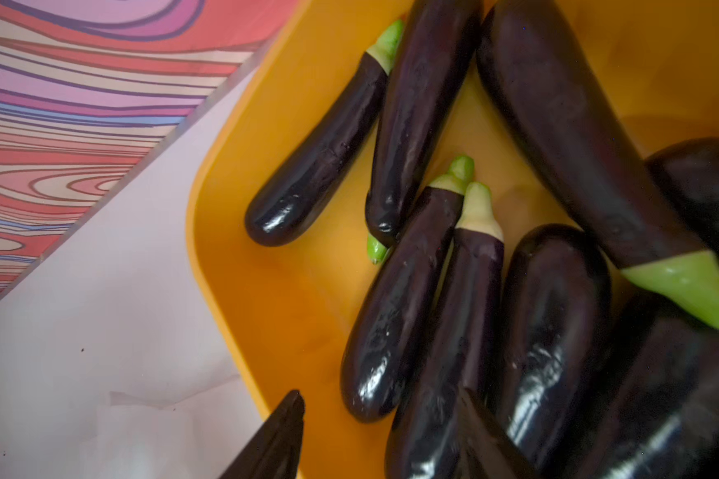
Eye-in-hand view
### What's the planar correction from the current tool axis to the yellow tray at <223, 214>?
0.108 m left, 0.023 m up.

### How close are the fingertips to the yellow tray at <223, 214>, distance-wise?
0.158 m.

